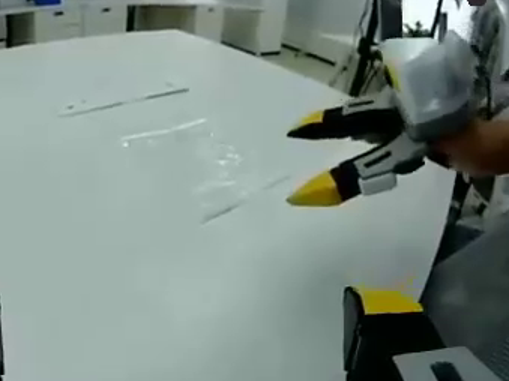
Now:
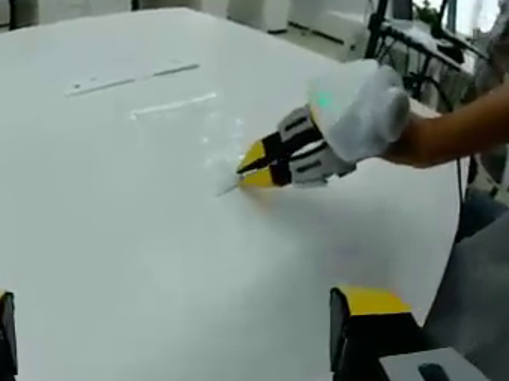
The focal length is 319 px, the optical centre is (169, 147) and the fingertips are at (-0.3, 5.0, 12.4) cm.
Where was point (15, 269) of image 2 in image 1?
[6, 275]
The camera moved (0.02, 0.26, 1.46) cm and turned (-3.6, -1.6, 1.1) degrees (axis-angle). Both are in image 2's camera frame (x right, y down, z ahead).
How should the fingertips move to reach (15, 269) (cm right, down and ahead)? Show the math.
In image 1: (6, 275)
Lens distortion: too large to triangulate
Estimated depth ≈ 24.5 cm
Right of the camera ≈ -13.7 cm
Down from the camera ≈ 10.8 cm
From the fingertips = (right, down, depth) − fingertips = (-13.7, 10.8, 24.5) − (-0.3, 5.0, 12.4) = (-13.4, 5.8, 12.1) cm
Between the fingers? no
